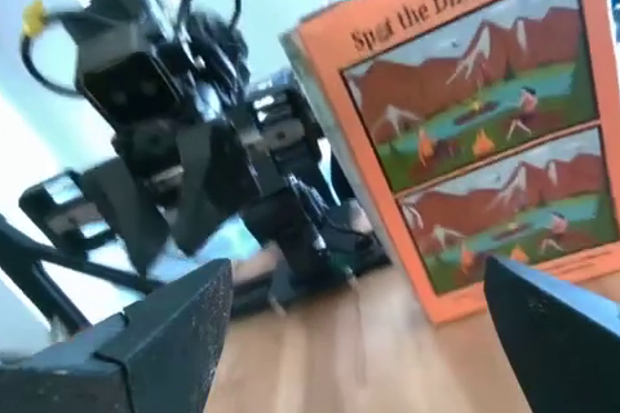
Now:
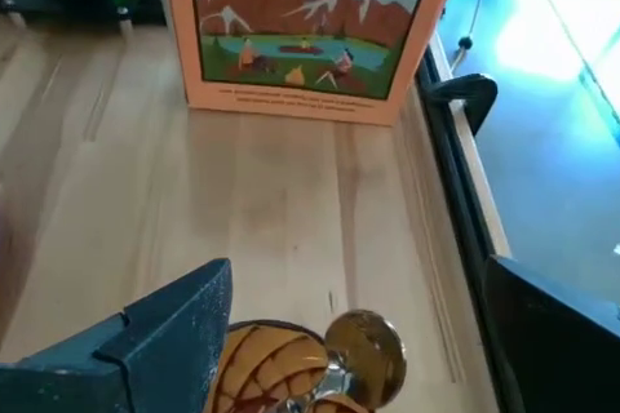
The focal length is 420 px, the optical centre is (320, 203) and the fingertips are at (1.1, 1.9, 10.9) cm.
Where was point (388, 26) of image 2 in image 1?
[583, 175]
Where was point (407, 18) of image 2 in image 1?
[599, 160]
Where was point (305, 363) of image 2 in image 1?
out of view
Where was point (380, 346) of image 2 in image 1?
out of view
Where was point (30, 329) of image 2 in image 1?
out of view
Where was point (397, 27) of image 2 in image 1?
[593, 172]
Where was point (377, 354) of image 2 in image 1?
out of view
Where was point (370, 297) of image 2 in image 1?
out of view
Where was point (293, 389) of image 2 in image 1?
out of view
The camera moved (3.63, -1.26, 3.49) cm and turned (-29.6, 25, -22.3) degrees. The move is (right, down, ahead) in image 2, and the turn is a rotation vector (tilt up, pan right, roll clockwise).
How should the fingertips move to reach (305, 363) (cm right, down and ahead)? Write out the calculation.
Same point in image 1: out of view, so can't triangulate
Estimated depth ≈ 17.7 cm
Right of the camera = (x - centre x) × depth / focal length = (305 - 320) × 17.7 / 420 = -0.6 cm
Down from the camera = (y - centre y) × depth / focal length = (363 - 203) × 17.7 / 420 = 6.7 cm
From the fingertips = (right, down, depth) - fingertips = (-0.6, 6.7, 17.7) - (1.1, 1.9, 10.9) = (-1.7, 4.8, 6.8) cm
Is that point where the fingertips would close? no
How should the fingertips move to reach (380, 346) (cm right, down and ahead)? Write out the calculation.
Same point in image 1: out of view, so can't triangulate
Estimated depth ≈ 13.6 cm
Right of the camera = (x - centre x) × depth / focal length = (380 - 320) × 13.6 / 420 = 1.9 cm
Down from the camera = (y - centre y) × depth / focal length = (346 - 203) × 13.6 / 420 = 4.6 cm
From the fingertips = (right, down, depth) - fingertips = (1.9, 4.6, 13.6) - (1.1, 1.9, 10.9) = (0.8, 2.7, 2.7) cm
Is that point where the fingertips would close? no
